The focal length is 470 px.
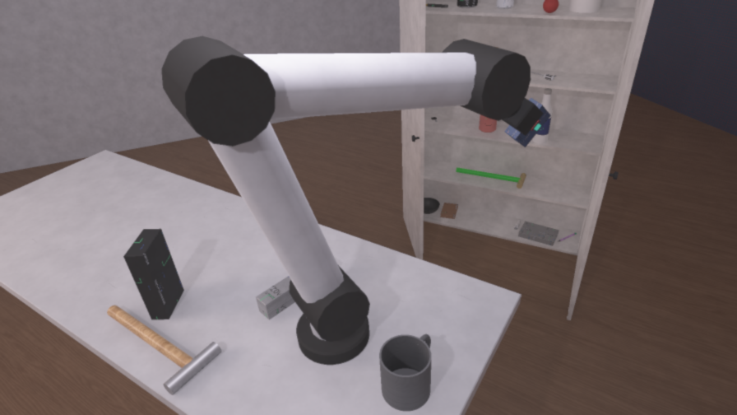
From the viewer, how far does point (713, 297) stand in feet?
6.391

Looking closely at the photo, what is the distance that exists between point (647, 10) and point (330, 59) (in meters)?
1.054

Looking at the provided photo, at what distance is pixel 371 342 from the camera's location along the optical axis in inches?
35.75

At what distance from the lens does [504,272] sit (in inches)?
84.39

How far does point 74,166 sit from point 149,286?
3.084ft

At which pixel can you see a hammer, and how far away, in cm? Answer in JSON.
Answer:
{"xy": [168, 350], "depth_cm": 88.8}

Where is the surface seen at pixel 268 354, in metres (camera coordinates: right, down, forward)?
(-0.192, 0.281, 0.897)

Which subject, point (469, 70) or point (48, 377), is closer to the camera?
point (469, 70)

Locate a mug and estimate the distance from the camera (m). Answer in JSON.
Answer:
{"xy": [405, 362], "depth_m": 0.840}

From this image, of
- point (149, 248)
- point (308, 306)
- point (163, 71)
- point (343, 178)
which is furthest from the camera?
point (343, 178)

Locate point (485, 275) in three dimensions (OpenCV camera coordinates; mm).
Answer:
(535, 310, 2137)

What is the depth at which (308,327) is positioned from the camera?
0.902m

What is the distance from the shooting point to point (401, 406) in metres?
0.776

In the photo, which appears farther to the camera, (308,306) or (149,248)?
(149,248)

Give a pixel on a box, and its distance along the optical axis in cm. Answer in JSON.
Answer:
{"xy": [155, 273], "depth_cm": 93.4}

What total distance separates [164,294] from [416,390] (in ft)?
1.827

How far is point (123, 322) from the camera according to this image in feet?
3.149

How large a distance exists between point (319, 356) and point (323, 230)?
427 mm

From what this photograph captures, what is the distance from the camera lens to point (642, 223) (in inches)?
94.17

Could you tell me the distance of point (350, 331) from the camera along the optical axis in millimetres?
853
